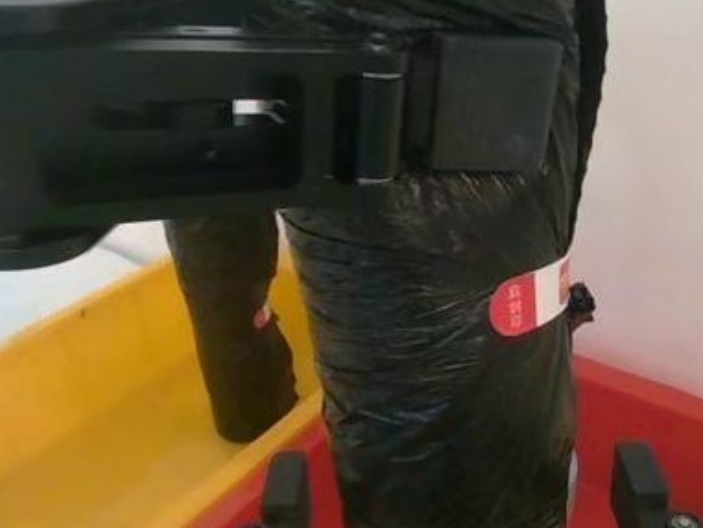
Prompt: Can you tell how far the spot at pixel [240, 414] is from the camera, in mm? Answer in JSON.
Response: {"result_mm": 415}

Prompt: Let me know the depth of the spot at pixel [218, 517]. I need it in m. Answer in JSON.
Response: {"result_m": 0.284}

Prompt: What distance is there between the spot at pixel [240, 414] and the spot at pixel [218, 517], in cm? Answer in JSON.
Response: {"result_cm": 13.2}

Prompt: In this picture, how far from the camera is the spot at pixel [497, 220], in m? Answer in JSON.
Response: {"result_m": 0.118}

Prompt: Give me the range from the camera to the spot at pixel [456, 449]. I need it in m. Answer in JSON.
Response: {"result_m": 0.136}

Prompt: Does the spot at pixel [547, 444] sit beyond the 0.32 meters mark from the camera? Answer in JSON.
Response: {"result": false}

